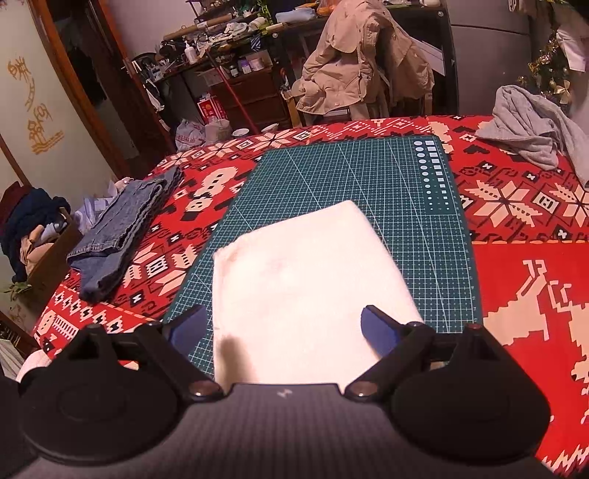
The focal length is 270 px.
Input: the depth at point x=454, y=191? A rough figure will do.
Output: Point x=454, y=191 sits about 27 centimetres away.
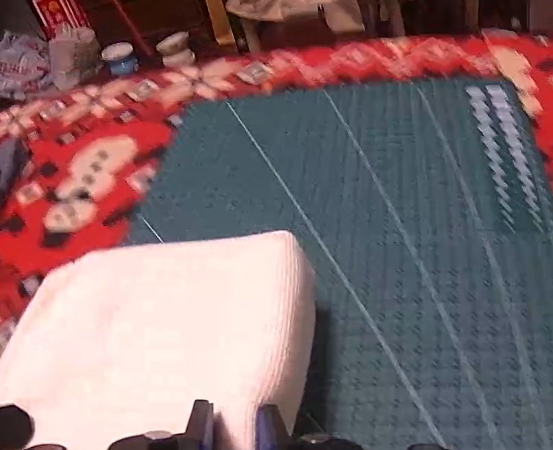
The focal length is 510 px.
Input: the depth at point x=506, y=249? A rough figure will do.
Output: Point x=506, y=249 sits about 28 centimetres away.
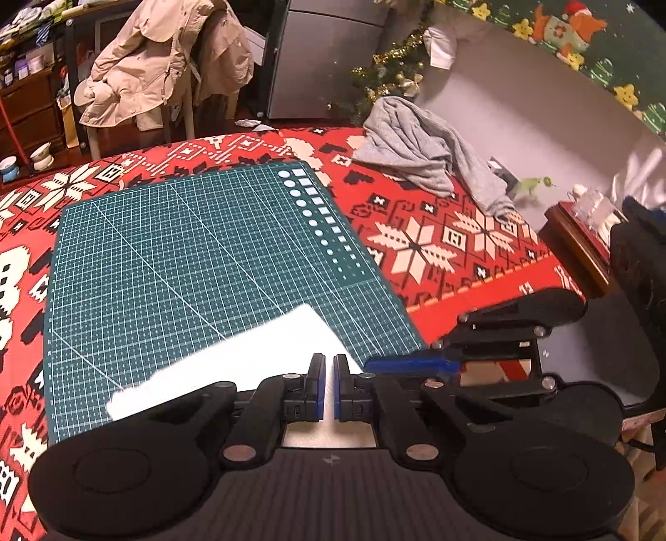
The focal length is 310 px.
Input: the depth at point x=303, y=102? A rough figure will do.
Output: Point x=303, y=102 sits about 137 centimetres away.
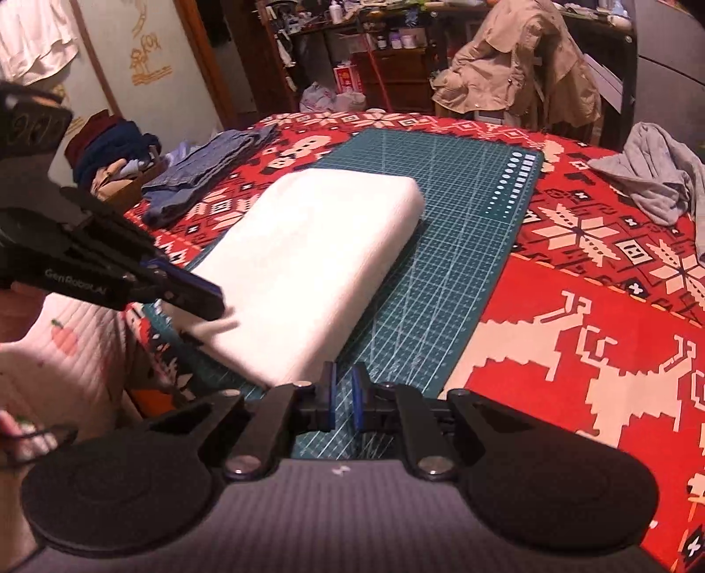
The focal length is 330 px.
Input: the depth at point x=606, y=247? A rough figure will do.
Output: Point x=606, y=247 sits about 23 centimetres away.
